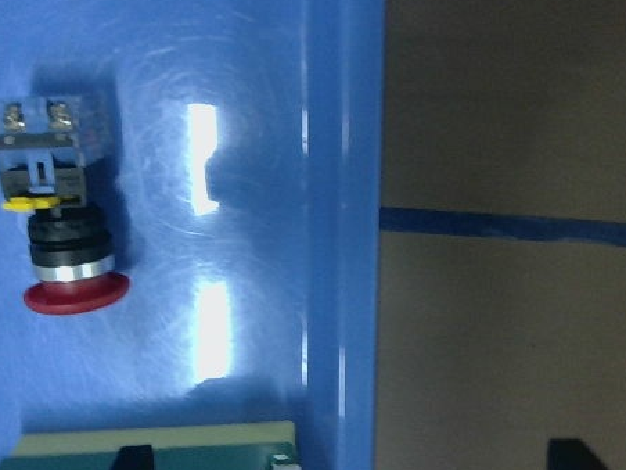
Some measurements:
Question: What distance separates the point at column 550, row 235 from the camera, in centimetres? Number only.
Answer: 25.5

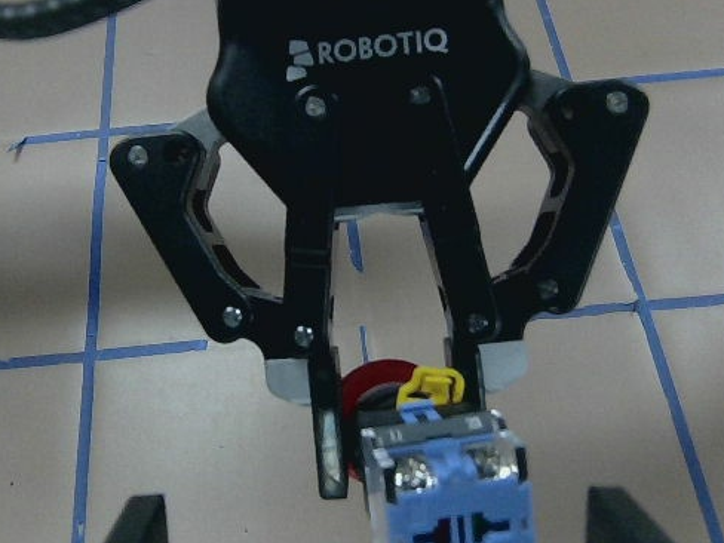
Question: What distance separates the point at column 293, row 374 from the camera, in centimetres? Number only.
Answer: 18.4

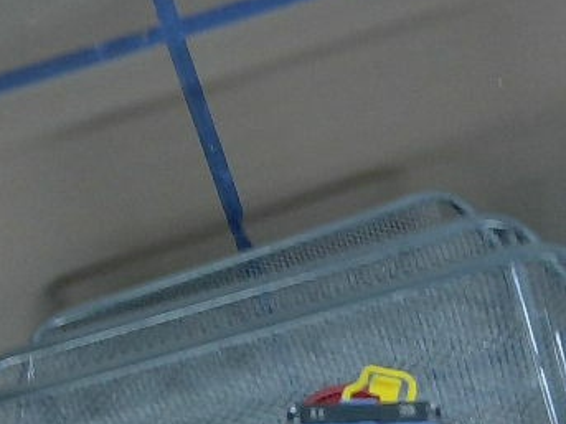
Question: What distance separates the point at column 454, row 33 from the camera, in centimetres? Number only.
Answer: 40.3

